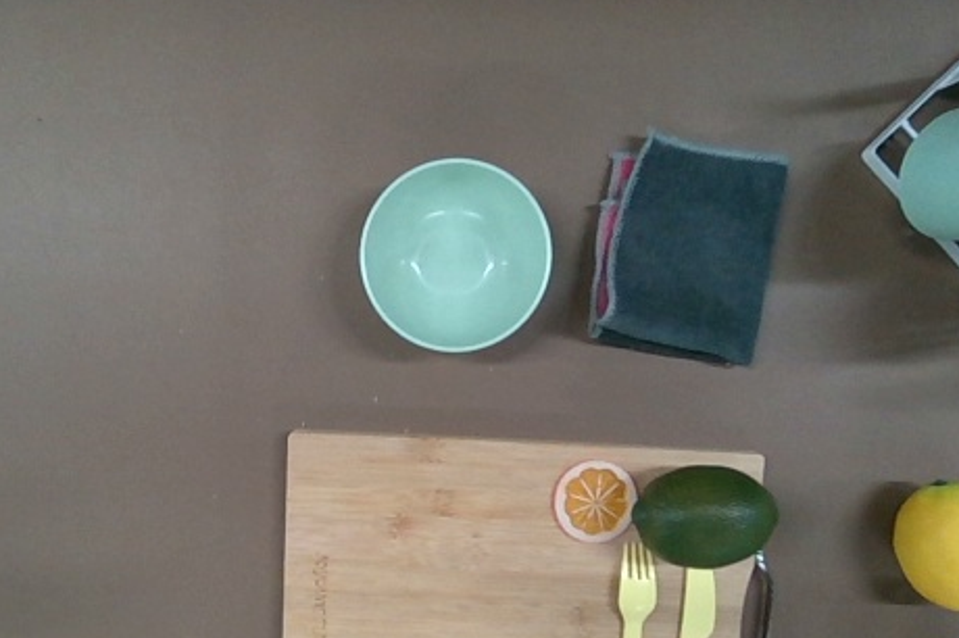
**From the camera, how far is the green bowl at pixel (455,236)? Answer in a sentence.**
The z-distance from the camera to the green bowl at pixel (455,236) is 21.5 inches.

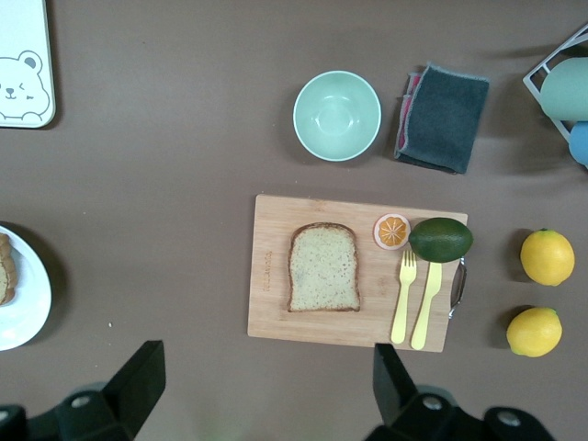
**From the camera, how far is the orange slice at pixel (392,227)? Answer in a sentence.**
The z-distance from the camera to the orange slice at pixel (392,227) is 21.7 inches.

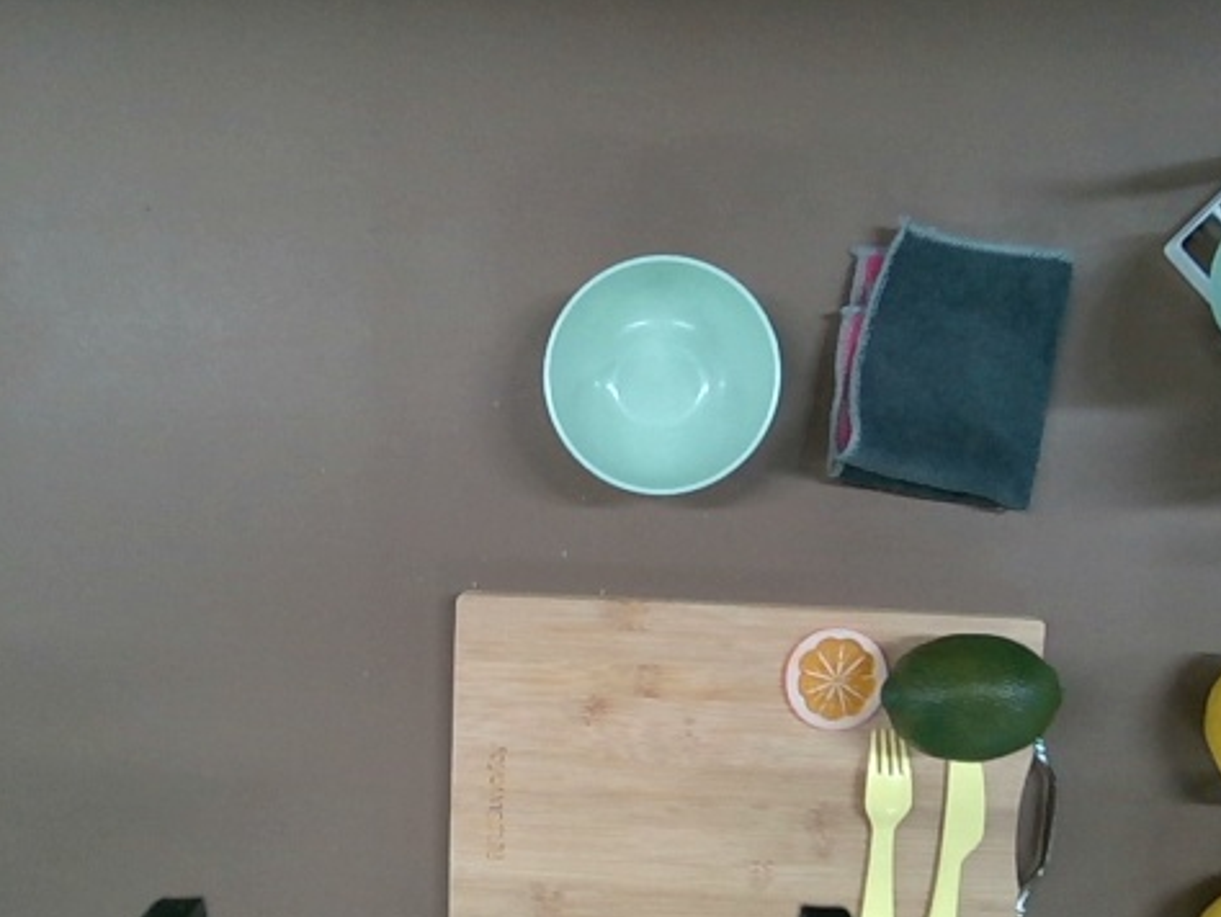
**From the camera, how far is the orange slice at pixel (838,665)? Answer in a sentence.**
The z-distance from the camera to the orange slice at pixel (838,665) is 21.9 inches.

